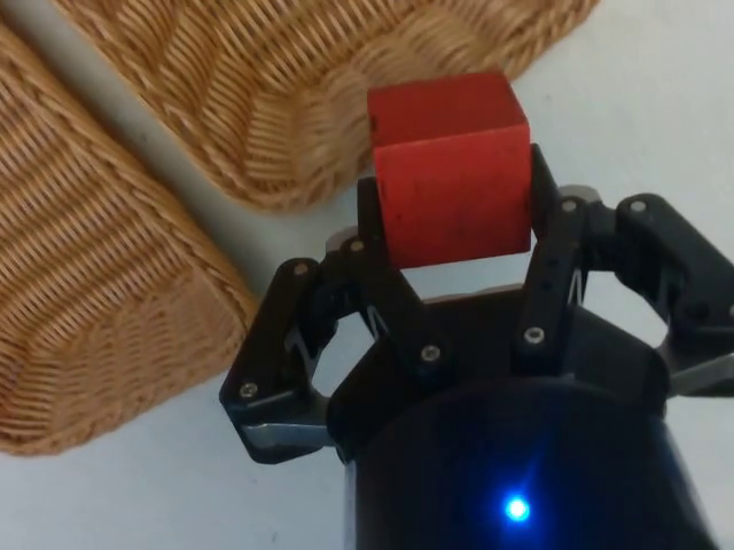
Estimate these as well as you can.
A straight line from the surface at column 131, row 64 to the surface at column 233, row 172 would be 5.9 cm long.
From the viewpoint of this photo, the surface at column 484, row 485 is 10.6 cm away.
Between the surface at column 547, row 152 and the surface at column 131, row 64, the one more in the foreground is the surface at column 131, row 64.
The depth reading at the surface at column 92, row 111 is 34.6 cm.
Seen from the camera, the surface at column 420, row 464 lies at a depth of 11.3 cm.
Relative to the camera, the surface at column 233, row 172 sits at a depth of 31.0 cm.
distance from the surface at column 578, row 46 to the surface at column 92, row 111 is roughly 24.1 cm
